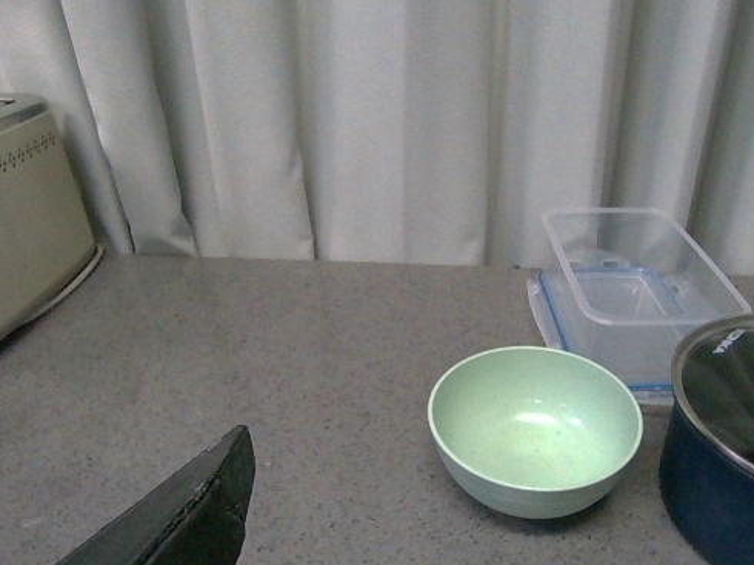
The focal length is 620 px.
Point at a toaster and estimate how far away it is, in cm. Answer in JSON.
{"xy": [23, 248], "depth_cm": 57.8}
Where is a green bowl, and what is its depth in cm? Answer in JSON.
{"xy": [533, 425], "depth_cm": 44.9}
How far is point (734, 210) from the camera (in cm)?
67.1
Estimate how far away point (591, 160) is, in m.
0.634
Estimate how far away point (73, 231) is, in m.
0.651
